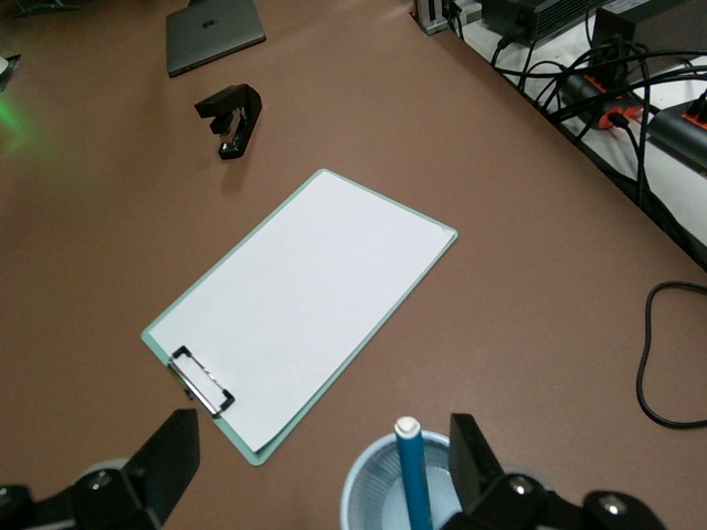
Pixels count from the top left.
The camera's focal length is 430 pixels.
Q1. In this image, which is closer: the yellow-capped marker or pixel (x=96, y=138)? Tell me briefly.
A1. I'd need a view that shows the yellow-capped marker, and this one doesn't.

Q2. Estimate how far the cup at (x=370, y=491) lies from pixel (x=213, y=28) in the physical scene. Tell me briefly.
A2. Approximately 98.1 cm.

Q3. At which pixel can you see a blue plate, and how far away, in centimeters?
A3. I can't answer that: there isn't a blue plate in the photo.

